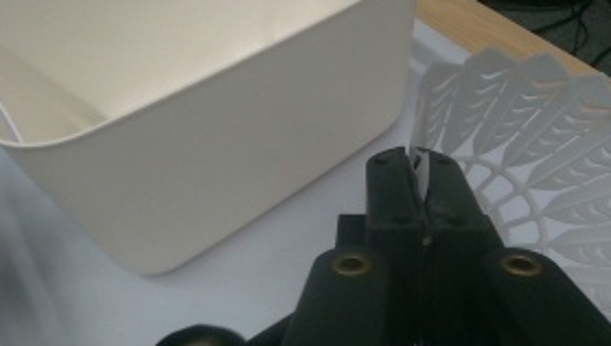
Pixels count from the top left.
[request] The point at (x=154, y=268) — depth (cm)? Roughly is fine.
[reply] 31 centimetres
[request] Between the point at (x=266, y=158) and the point at (x=491, y=255), which is nearer the lens?
[reply] the point at (x=491, y=255)
[request] Please give distance of the point at (x=320, y=233) from the point at (x=266, y=158). (Unit: cm) Roughly is fine.
[reply] 7 centimetres
[request] Who's closer to the camera, the point at (x=53, y=327) or the point at (x=145, y=110)?
[reply] the point at (x=145, y=110)
